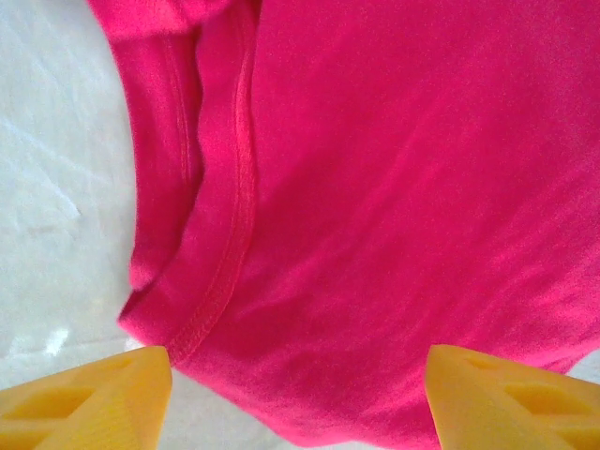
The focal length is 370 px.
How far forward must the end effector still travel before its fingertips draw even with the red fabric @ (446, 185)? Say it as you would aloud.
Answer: eight centimetres
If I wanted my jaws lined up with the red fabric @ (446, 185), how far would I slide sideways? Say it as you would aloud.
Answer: six centimetres to the right
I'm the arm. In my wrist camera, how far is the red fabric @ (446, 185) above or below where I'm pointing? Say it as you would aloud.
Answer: two centimetres up
